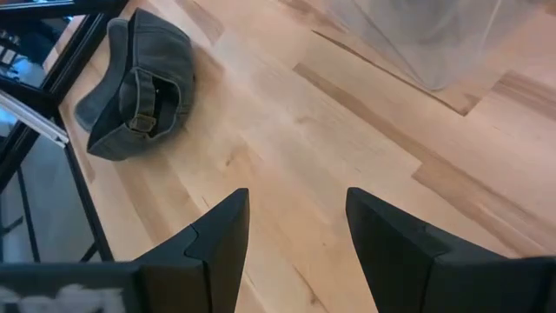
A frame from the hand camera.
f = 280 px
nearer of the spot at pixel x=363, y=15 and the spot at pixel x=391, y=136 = The spot at pixel x=391, y=136.
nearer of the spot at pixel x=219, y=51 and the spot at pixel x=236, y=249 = The spot at pixel x=236, y=249.
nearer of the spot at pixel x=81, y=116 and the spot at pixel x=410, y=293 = The spot at pixel x=410, y=293.
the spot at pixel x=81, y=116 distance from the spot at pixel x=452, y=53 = 47.0 cm.
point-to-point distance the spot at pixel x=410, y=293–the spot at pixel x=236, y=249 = 4.6 cm.
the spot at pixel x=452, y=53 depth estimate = 21.9 cm.
